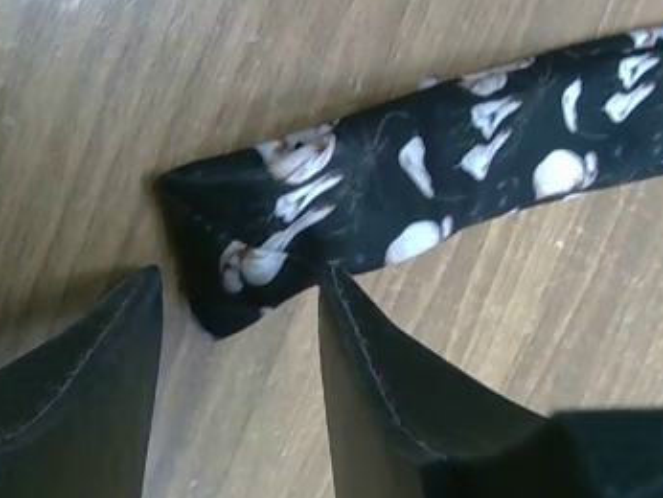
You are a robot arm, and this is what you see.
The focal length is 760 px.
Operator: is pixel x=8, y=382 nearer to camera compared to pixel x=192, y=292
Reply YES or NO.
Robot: YES
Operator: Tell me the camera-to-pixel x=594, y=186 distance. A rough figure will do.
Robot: 205 millimeters.
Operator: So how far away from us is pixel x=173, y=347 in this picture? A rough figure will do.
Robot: About 160 millimeters.
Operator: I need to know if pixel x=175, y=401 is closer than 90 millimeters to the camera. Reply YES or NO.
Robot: NO
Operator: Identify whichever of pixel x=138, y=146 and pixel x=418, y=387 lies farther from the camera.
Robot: Probably pixel x=138, y=146.
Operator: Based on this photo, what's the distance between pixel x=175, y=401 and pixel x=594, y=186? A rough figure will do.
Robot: ~122 millimeters
